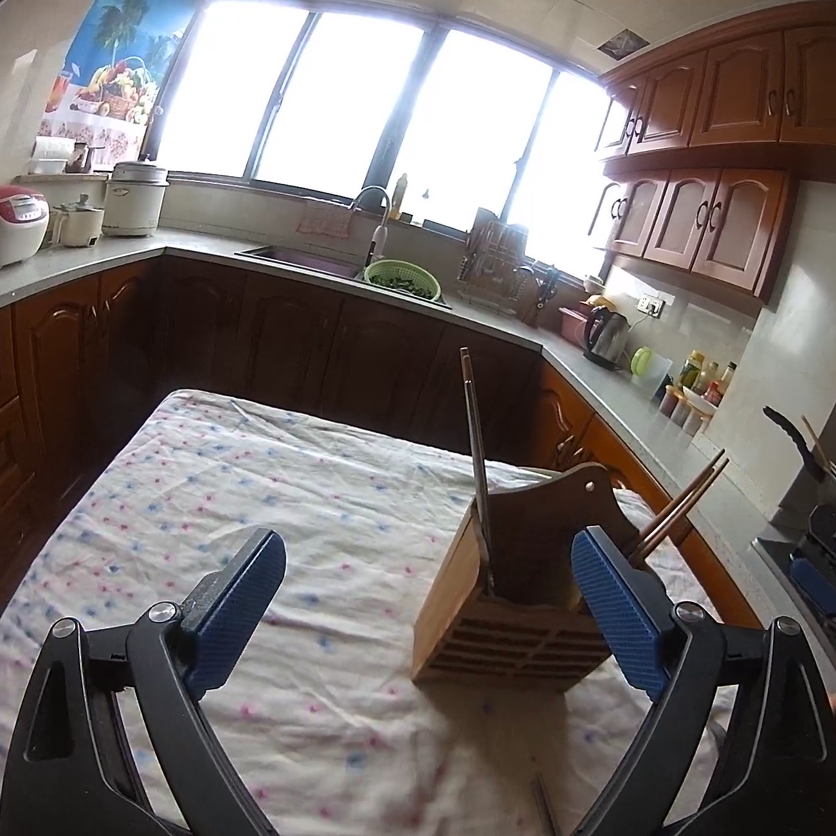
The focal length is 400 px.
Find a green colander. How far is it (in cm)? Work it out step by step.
Position in the image: (384, 274)
Edges: (366, 267), (440, 287)
Span in pixels = √((440 − 366)² + (287 − 267)²) = 77 px
Physical span ≈ 30.7 cm
Distance from the camera = focal length × physical span / span in pixels = 400 × 30.7 / 77 = 159.5 cm
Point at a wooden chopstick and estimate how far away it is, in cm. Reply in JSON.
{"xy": [663, 529], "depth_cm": 25.2}
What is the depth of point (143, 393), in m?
1.275
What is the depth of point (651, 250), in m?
1.204
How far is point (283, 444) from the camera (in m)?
0.466
